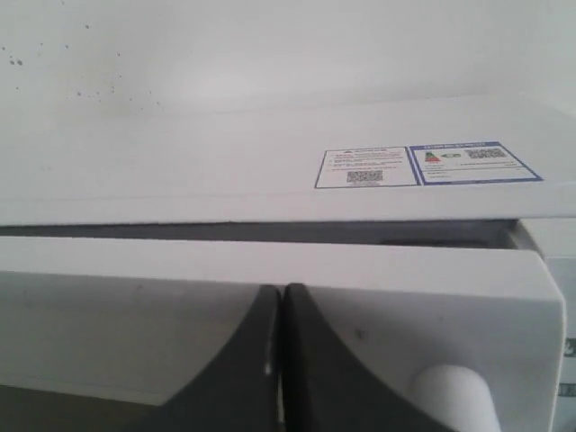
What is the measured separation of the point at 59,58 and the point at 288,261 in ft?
1.47

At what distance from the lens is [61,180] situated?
254mm

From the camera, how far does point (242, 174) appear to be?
9.01 inches

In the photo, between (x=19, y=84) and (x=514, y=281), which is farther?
(x=19, y=84)

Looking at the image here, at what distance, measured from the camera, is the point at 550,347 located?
0.348 ft

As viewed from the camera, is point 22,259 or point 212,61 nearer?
point 22,259

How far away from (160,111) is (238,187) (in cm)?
29.9

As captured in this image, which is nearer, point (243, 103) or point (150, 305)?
point (150, 305)

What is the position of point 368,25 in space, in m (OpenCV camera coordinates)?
(0.075, -0.156, 0.405)

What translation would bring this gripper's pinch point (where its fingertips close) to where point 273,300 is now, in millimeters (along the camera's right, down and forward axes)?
(-3, -8, -16)

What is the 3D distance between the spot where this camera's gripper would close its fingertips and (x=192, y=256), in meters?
0.04

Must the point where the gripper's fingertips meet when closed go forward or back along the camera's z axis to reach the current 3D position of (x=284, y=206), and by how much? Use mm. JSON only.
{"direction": "forward", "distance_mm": 60}

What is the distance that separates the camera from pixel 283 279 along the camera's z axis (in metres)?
0.12

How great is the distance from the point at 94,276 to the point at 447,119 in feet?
0.83

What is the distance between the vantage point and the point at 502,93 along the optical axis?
0.41 m

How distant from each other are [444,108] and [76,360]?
0.995ft

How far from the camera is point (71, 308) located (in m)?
0.14

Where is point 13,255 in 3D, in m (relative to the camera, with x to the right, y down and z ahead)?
(-0.090, 0.019, 0.149)

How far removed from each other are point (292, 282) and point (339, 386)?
4.7 cm

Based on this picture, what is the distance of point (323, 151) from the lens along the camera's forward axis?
255 mm

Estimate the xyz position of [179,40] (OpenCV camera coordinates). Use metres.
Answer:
(-0.106, -0.155, 0.441)

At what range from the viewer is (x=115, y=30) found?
0.45 meters

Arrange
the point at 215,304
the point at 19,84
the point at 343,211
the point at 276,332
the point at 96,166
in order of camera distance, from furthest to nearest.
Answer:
the point at 19,84, the point at 96,166, the point at 343,211, the point at 215,304, the point at 276,332

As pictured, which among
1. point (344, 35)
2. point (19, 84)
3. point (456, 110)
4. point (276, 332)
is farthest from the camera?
point (19, 84)

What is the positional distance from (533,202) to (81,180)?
222mm

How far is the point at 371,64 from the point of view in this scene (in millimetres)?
418

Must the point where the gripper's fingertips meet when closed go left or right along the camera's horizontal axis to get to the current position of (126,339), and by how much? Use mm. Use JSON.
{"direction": "left", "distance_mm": 48}
